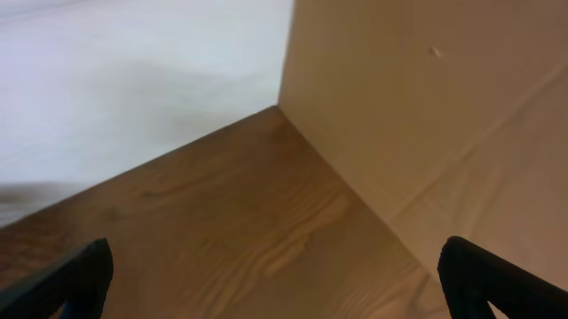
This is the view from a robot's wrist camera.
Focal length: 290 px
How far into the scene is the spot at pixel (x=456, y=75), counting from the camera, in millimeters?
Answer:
about 383 millimeters
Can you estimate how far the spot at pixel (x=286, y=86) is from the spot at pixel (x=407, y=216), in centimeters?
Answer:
about 40.6 centimeters
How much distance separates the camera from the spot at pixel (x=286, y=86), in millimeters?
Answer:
about 714 millimeters
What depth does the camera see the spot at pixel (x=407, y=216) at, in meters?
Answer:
about 0.567 meters
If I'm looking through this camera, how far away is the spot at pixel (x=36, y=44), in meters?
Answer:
about 0.361 meters
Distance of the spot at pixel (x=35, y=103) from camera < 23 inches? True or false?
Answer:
true
